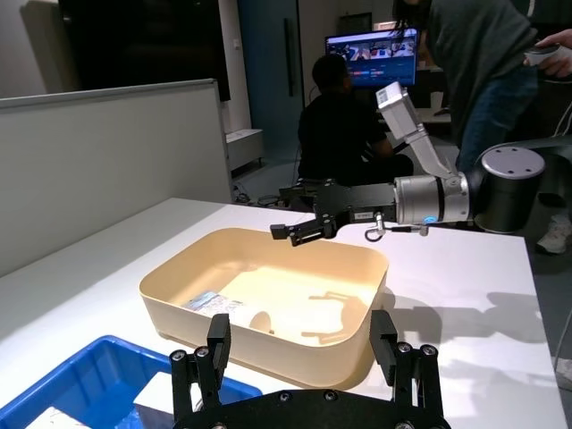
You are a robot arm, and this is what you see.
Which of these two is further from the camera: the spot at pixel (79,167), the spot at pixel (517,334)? spot at pixel (79,167)
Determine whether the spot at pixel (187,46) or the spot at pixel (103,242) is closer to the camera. spot at pixel (103,242)
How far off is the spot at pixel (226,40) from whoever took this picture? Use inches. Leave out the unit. 138.5
